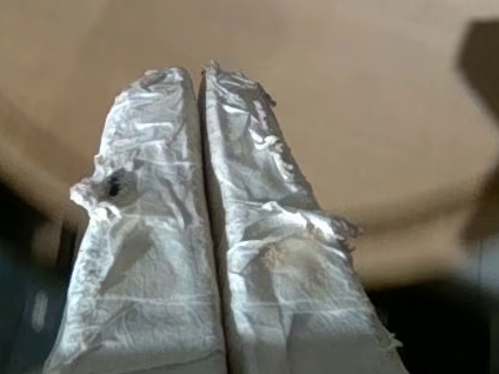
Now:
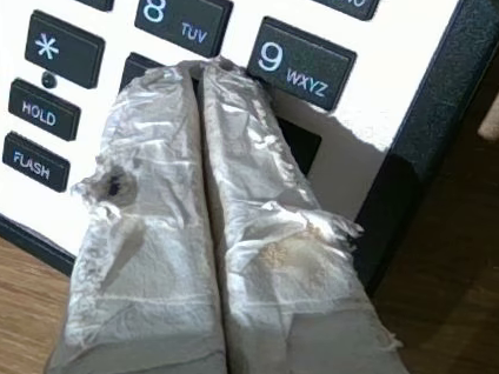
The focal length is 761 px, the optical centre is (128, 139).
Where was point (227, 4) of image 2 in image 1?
out of view
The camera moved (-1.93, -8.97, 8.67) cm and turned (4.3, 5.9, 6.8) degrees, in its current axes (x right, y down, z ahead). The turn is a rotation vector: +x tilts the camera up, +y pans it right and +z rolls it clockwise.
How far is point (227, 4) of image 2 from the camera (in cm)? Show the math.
Match in image 1: out of view, so can't triangulate
Depth ≈ 11.4 cm
